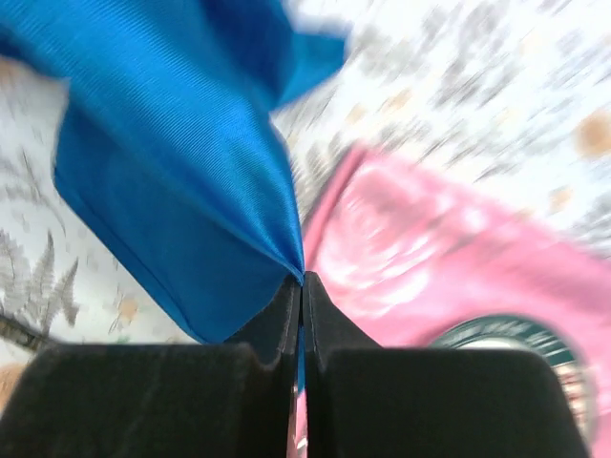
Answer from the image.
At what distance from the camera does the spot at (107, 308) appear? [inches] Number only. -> 11.1
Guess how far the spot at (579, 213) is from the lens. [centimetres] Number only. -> 35.0
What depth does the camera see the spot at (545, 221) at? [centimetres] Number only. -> 34.4
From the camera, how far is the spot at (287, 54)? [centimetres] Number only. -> 27.5
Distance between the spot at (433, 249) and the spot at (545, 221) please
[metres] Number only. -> 0.122
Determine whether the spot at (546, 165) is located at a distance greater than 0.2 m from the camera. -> Yes
